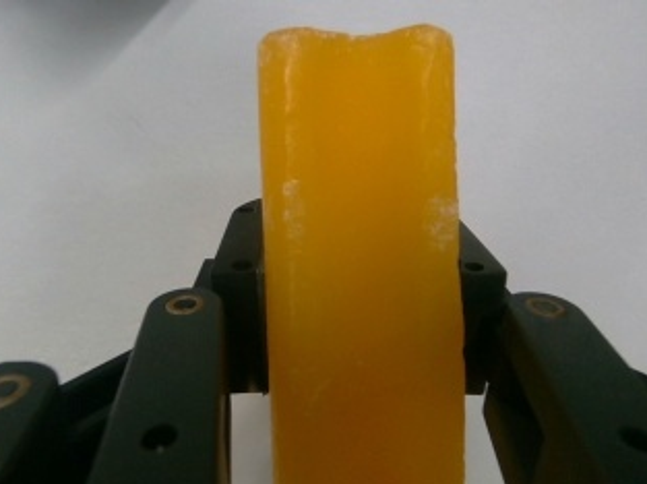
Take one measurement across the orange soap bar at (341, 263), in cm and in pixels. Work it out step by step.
True size: about 3.4 cm
Edges: (265, 266), (457, 259)
Size in pixels = sqrt((457 - 265)^2 + (266 - 259)^2) = 192 px
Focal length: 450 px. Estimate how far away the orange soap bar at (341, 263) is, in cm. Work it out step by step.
Distance = focal length * true size / size in pixels = 450 * 3.4 / 192 = 8.0 cm
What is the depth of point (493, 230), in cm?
17.8
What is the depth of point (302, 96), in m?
0.08
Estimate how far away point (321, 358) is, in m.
0.08
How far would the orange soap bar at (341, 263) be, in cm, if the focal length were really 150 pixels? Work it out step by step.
Distance = focal length * true size / size in pixels = 150 * 3.4 / 192 = 2.7 cm
